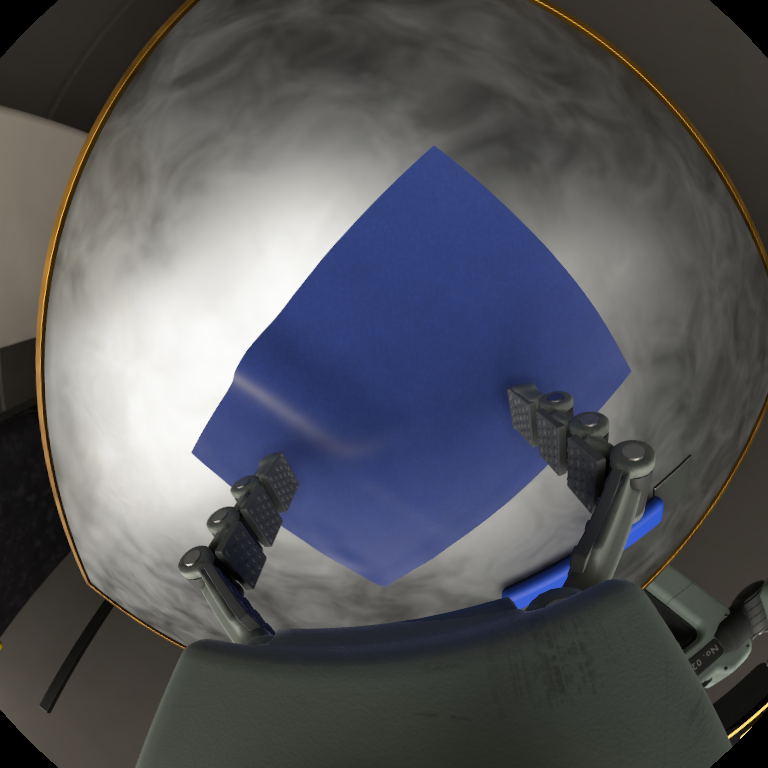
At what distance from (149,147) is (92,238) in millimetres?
76

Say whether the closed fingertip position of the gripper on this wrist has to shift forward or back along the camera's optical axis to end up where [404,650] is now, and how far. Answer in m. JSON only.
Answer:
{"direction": "back", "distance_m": 0.116}

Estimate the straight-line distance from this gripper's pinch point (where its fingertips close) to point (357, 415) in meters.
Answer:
0.025

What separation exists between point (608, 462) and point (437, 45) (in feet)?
0.741

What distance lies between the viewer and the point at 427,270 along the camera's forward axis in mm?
138

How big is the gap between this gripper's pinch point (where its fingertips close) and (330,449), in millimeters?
41

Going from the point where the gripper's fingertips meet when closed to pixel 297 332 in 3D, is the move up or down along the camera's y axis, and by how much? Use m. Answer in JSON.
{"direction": "up", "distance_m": 0.054}

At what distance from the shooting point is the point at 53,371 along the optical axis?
0.506 feet

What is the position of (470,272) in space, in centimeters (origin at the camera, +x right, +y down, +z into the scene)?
(4.2, -5.5, 13.8)

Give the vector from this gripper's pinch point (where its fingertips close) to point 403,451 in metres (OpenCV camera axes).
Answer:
(0.004, 0.010, 0.020)

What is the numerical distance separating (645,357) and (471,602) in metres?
0.245

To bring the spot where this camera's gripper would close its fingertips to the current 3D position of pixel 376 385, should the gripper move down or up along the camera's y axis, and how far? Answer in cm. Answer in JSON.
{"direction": "up", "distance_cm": 2.7}

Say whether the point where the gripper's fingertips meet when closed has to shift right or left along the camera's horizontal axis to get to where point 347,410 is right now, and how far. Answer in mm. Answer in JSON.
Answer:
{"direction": "left", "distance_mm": 25}

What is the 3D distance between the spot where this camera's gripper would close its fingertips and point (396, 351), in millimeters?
44

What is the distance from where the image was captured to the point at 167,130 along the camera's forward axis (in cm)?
10.7

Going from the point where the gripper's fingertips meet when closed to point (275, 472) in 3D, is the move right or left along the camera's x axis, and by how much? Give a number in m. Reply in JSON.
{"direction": "left", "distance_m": 0.059}

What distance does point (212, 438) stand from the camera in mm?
165

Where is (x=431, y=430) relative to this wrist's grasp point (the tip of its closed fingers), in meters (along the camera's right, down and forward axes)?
(0.019, -0.003, 0.016)

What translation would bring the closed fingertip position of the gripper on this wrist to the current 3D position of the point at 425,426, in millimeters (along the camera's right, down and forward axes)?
(16, -5, 15)

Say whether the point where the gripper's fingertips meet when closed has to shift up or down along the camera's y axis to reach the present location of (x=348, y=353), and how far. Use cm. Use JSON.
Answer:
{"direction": "up", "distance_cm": 4.3}
